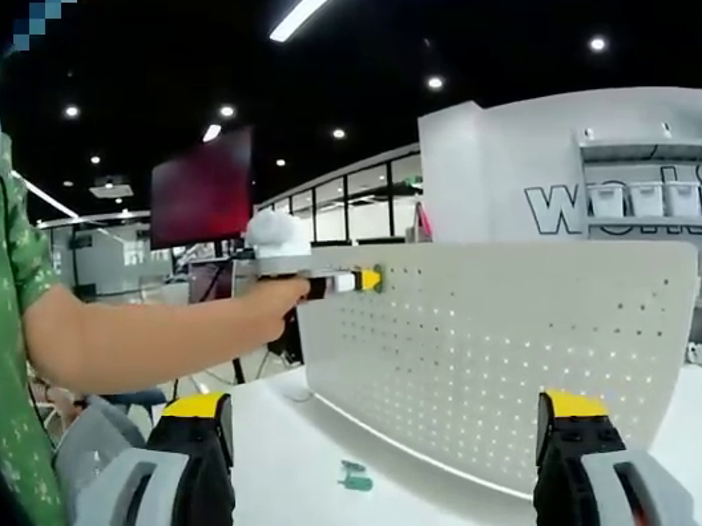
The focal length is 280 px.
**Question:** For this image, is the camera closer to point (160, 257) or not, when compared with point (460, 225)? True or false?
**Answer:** False.

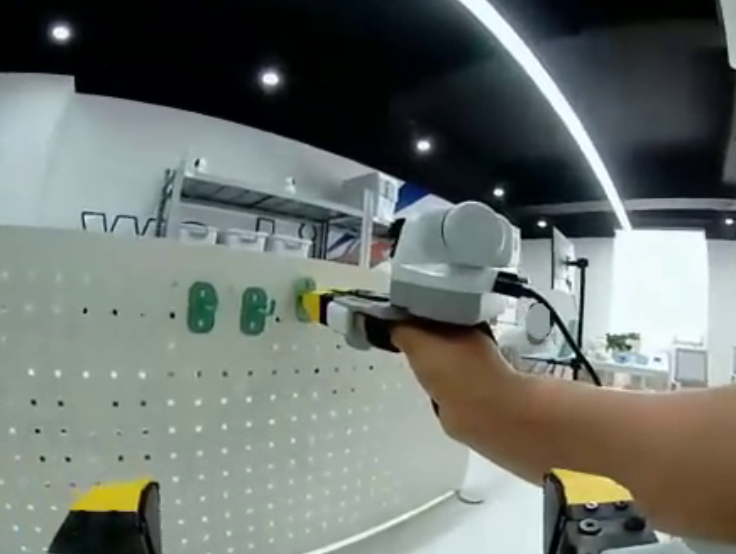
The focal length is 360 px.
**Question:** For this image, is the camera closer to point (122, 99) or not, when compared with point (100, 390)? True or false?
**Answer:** False.

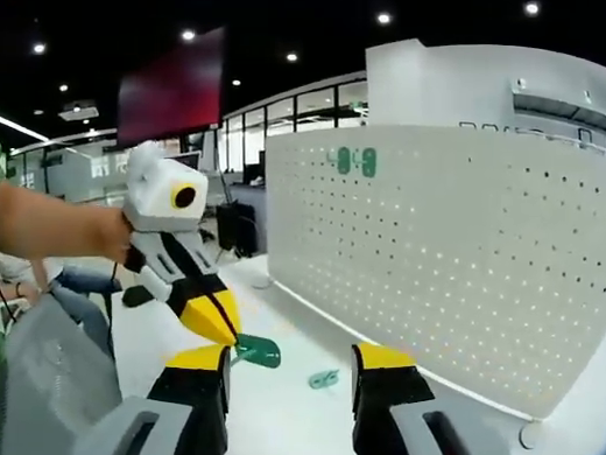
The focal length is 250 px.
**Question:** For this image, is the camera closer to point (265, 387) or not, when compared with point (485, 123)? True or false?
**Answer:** True.

